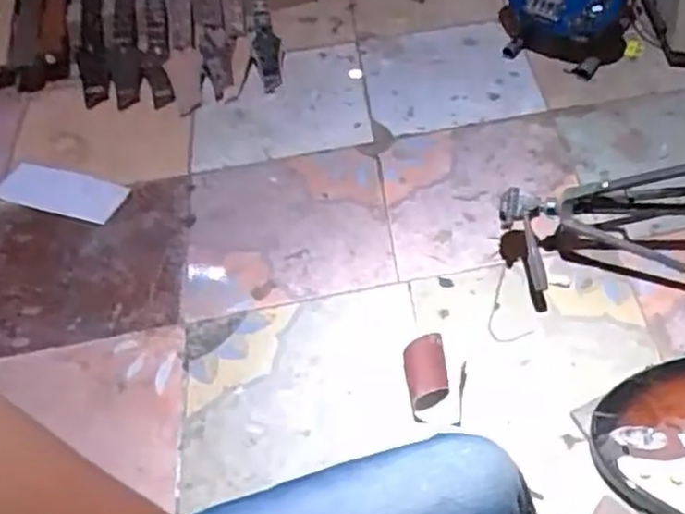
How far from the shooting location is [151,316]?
1389 mm

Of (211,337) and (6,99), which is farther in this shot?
(6,99)

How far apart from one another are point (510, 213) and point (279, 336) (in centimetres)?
46.4

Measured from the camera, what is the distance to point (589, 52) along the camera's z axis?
158.0cm

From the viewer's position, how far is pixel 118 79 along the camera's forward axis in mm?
1824

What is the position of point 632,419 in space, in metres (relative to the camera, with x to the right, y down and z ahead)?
(0.440, 0.247, 0.997)

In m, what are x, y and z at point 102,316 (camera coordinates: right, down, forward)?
(-0.426, 0.112, 1.407)

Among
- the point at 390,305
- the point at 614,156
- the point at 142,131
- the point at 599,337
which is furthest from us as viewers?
the point at 142,131

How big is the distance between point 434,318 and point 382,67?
73.9 centimetres

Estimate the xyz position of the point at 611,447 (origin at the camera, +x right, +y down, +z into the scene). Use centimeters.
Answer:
(39.5, 28.2, 97.0)

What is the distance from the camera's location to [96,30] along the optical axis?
1.913 metres

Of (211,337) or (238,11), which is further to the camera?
(238,11)

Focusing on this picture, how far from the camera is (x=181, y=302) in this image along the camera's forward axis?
1.395 m

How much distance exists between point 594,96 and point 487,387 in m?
0.822

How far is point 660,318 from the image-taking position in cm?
113.8

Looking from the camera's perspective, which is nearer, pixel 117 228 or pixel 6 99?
pixel 117 228

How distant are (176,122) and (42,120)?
296 millimetres

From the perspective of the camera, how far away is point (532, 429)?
1076 mm

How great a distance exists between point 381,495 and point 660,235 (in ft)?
3.170

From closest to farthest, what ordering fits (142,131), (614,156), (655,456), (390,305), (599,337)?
(655,456), (599,337), (390,305), (614,156), (142,131)

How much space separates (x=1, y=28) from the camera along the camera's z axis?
1.932 metres

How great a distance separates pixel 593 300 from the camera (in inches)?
47.31

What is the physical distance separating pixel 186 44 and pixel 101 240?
1.842 ft
